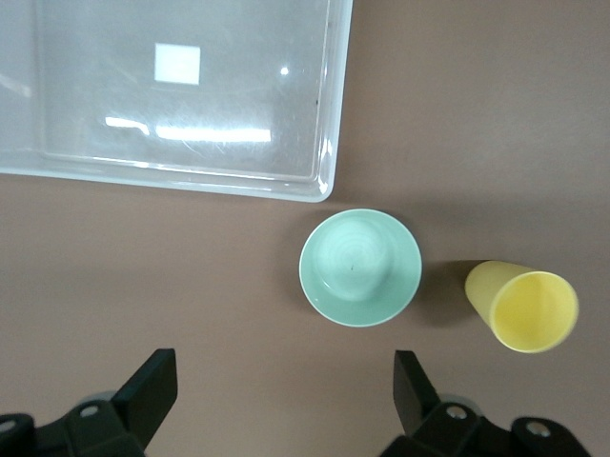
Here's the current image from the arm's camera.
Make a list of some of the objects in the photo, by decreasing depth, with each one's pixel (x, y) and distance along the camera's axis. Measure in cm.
1. mint green bowl: [358, 268], 40.7 cm
2. clear plastic bin: [244, 97], 37.6 cm
3. yellow cup: [528, 309], 37.0 cm

